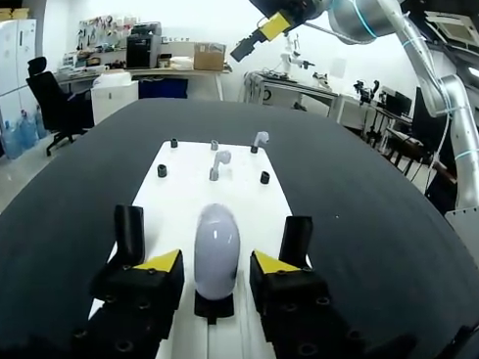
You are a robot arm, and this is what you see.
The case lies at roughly 0.098 m from the camera.
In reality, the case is 0.023 m wide.
